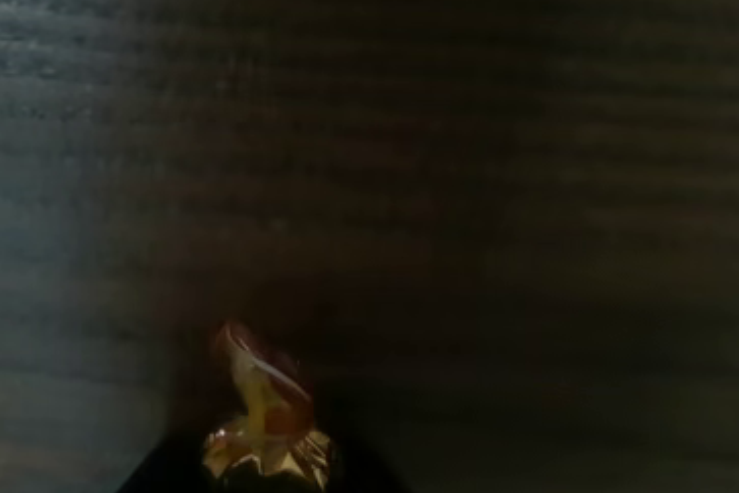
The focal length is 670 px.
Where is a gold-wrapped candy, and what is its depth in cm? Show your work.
Position in the image: (269, 453)
Edge pixels: (204, 458), (330, 458)
Apparent size = 330 − 204 = 126 px
Physical size ≈ 1.6 cm
Distance = focal length × physical size / apparent size = 670 × 1.6 / 126 = 8.5 cm
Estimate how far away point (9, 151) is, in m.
0.076
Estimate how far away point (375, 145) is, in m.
0.077
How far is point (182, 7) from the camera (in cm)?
7.0
